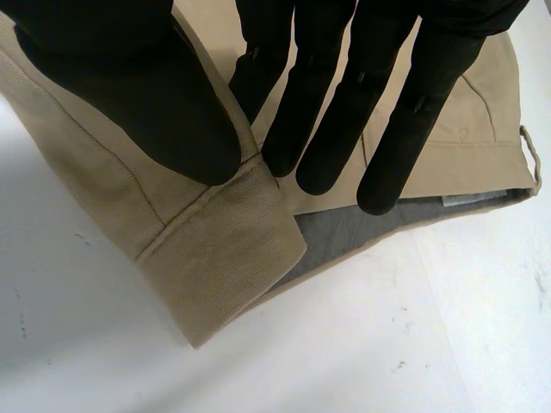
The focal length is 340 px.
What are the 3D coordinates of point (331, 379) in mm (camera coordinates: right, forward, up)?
(32, 184, -96)

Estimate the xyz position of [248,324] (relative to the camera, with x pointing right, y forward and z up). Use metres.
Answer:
(-0.012, 0.167, -0.060)

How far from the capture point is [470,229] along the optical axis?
0.932 ft

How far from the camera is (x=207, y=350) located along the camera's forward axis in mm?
154

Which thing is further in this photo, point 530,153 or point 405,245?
point 530,153

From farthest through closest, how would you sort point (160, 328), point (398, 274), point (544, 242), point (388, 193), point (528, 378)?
1. point (544, 242)
2. point (528, 378)
3. point (398, 274)
4. point (160, 328)
5. point (388, 193)

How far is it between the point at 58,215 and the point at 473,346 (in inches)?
11.16

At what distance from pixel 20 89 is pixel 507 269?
365 millimetres

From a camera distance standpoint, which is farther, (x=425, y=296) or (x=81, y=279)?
(x=425, y=296)

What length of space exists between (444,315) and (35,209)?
256 millimetres

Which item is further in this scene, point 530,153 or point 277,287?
point 530,153

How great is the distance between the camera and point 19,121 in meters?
0.132

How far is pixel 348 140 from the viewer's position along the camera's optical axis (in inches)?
5.08

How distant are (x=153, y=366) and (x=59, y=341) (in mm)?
38

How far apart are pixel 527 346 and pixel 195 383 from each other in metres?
0.290

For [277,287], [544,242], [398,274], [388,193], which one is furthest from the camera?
[544,242]

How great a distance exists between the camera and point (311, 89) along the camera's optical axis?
12.9 cm

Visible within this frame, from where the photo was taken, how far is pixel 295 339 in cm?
17.8

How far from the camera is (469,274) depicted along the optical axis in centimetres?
27.0

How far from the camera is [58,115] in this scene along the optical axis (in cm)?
12.7

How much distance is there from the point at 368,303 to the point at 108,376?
0.479 feet

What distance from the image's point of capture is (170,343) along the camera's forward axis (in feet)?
0.480

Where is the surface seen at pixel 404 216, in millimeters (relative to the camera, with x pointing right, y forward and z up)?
(94, 243, -9)
